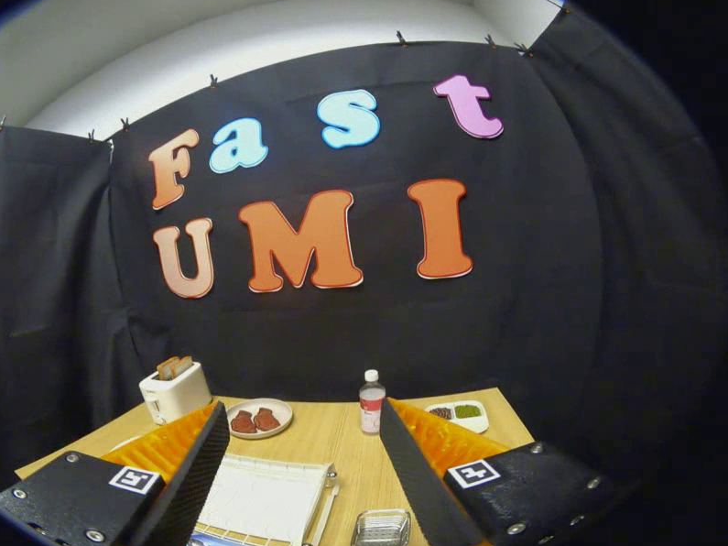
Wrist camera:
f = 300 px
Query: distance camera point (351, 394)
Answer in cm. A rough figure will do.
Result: Its depth is about 84 cm.
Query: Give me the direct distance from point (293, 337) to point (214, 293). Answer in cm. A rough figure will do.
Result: Roughly 30 cm.
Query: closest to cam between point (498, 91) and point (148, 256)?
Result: Pretty sure it's point (498, 91).
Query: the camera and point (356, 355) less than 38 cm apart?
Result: no
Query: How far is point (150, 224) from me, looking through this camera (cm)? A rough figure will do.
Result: Its depth is about 88 cm.
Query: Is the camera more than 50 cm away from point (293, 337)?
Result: yes
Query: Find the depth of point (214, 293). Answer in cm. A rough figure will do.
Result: It's roughly 86 cm from the lens.
